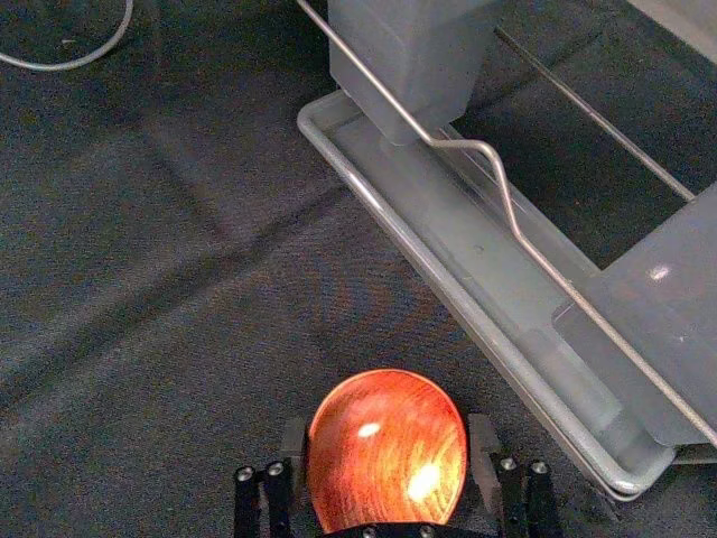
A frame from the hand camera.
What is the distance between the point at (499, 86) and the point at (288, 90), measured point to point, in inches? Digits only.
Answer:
5.2
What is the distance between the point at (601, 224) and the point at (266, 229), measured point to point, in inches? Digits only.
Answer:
7.2
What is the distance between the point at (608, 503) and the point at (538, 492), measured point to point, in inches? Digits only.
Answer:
3.5
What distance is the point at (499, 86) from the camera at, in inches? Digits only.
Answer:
10.9
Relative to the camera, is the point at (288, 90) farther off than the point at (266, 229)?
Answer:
Yes
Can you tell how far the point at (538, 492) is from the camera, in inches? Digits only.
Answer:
4.8
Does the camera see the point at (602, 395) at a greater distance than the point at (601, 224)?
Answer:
No
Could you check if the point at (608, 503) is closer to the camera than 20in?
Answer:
Yes
